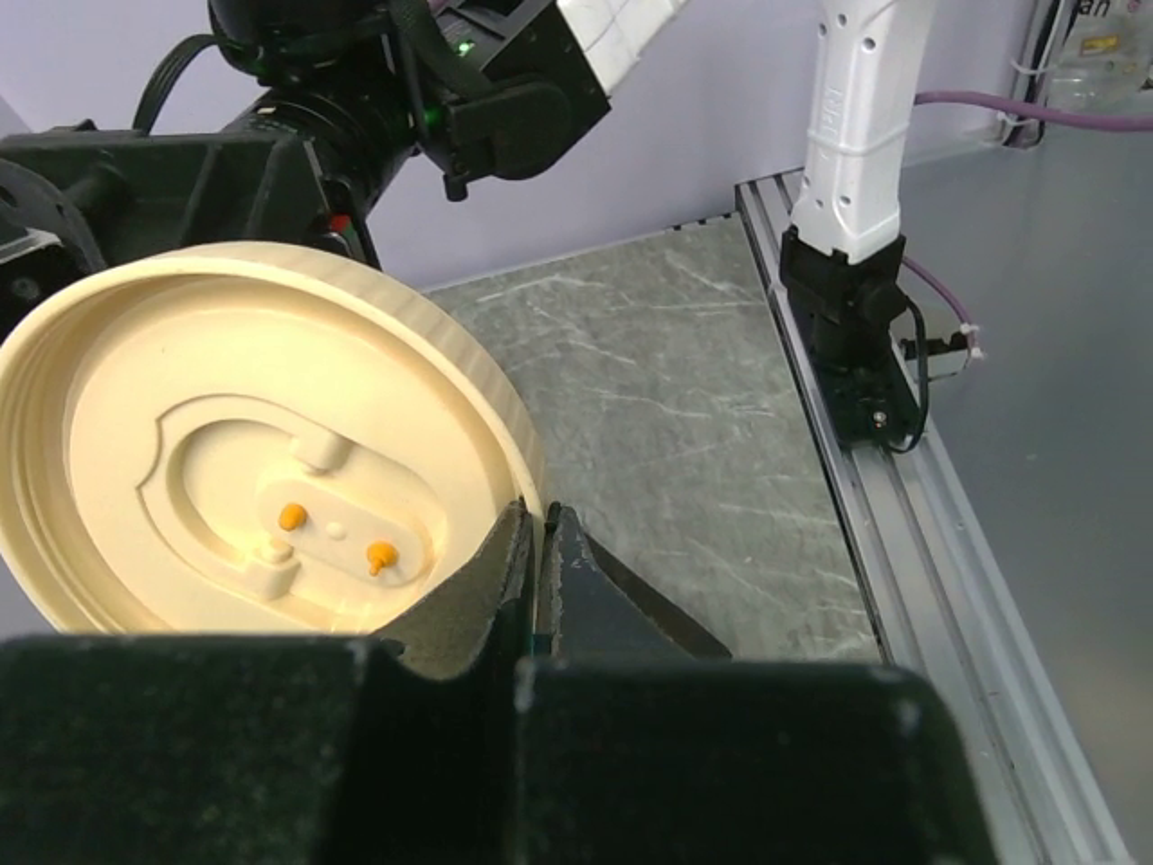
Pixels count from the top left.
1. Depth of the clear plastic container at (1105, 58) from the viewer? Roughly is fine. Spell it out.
Seventy-one centimetres.
